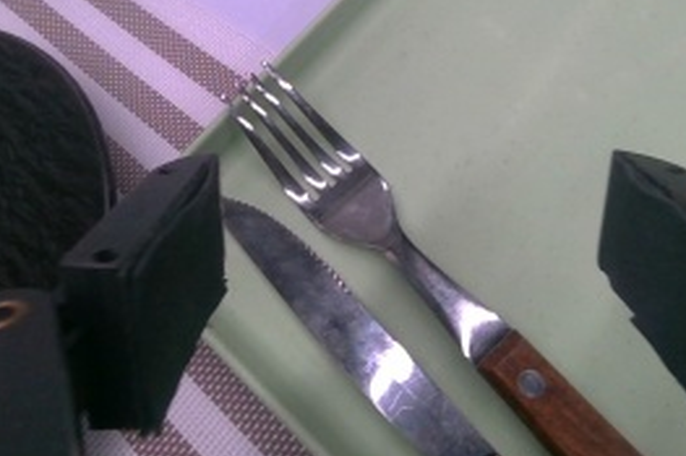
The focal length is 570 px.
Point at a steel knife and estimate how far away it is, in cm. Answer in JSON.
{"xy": [397, 386], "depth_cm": 14.3}
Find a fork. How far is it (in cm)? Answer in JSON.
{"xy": [337, 188], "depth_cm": 17.1}
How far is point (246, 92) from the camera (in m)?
0.179
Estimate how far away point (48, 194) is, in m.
0.172
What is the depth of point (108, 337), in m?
0.065
